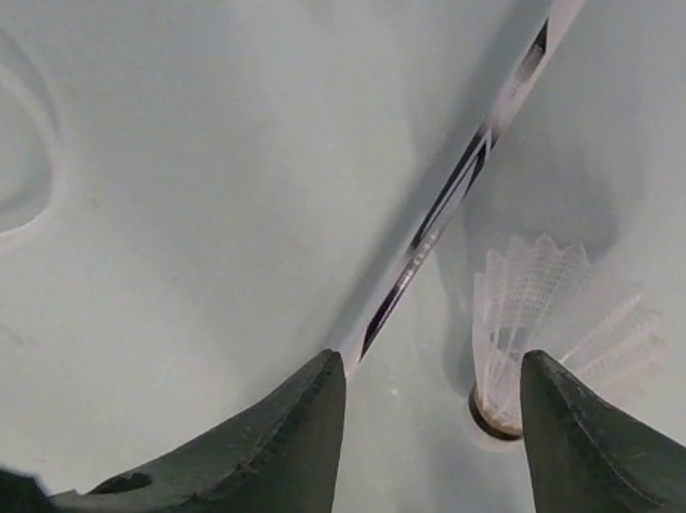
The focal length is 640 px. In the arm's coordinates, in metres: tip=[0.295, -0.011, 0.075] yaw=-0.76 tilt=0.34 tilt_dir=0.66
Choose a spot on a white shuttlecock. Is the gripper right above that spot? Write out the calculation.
White shuttlecock: at (551, 307)
Where the gripper would land: (420, 230)
Offset right in the picture: about 0.045 m
Offset up in the picture: about -0.032 m
Picture right, in the arm's axes = (cos(yaw), sin(yaw)) = (cos(-0.76), sin(-0.76)) = (0.725, -0.689)
Picture up, in the arm's axes = (-sin(yaw), cos(yaw)) = (0.689, 0.725)
Move = offset right * picture right + offset up * picture up = 0.045 * (0.725, -0.689) + (-0.032) * (0.689, 0.725) = (0.011, -0.054) m
New position = tip + move = (0.295, -0.011) + (0.011, -0.054) = (0.306, -0.065) m
Length of the move = sqrt(0.011^2 + (-0.054)^2) = 0.055 m
Lined up (within 0.02 m)? 0.055 >= 0.02, so no
